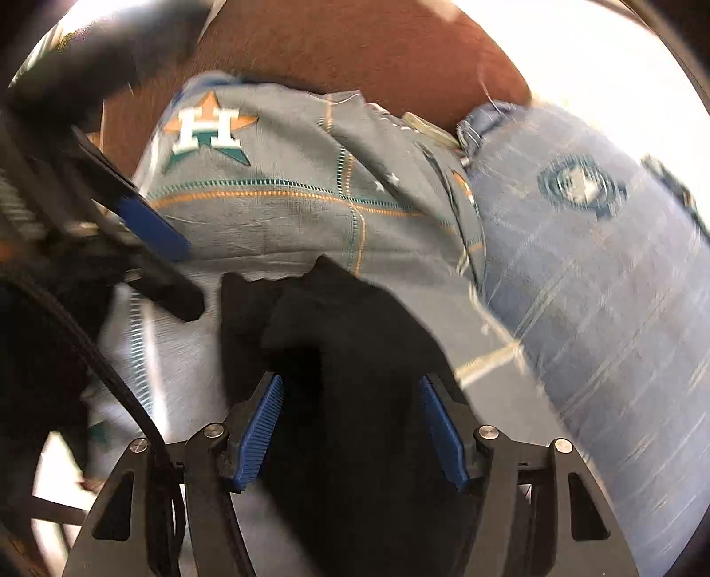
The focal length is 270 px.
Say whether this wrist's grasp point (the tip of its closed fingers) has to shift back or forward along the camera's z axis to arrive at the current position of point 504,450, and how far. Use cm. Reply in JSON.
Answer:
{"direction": "back", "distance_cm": 6.8}

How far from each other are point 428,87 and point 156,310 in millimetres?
625

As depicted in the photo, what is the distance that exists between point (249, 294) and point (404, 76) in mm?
533

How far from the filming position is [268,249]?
0.753 ft

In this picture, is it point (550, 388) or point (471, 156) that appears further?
point (471, 156)

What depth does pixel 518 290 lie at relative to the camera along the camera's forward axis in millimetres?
381

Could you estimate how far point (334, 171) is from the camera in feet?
0.847

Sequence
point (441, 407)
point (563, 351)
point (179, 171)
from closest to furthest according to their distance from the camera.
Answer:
point (441, 407) → point (179, 171) → point (563, 351)

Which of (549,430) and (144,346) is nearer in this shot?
(144,346)

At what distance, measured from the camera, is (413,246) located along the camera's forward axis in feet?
1.052

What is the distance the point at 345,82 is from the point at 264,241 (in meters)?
0.399

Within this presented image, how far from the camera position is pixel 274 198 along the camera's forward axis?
21.6cm

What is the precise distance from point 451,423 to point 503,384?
0.237 metres

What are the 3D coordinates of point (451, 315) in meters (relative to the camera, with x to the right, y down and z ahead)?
(0.124, 0.013, 0.322)

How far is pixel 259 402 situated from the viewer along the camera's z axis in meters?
0.090

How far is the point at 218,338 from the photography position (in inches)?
6.75

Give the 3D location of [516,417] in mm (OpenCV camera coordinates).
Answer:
(176, 120, 233)

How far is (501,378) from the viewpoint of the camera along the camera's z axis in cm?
26.9

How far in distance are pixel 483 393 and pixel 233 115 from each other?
36.8 centimetres

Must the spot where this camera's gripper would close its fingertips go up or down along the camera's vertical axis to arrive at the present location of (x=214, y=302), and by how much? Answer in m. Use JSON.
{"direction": "up", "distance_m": 0.038}

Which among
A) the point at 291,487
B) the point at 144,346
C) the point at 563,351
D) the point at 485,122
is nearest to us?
the point at 291,487

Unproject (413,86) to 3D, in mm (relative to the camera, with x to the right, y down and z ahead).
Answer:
(130, -456, 421)

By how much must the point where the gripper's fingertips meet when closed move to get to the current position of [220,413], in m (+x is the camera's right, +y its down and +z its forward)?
(-0.076, 0.026, 0.006)

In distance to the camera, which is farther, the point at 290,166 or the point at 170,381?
the point at 290,166

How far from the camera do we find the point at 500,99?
0.471 meters

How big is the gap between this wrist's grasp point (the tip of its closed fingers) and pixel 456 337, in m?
0.200

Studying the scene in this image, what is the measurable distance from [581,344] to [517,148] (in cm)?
37.9
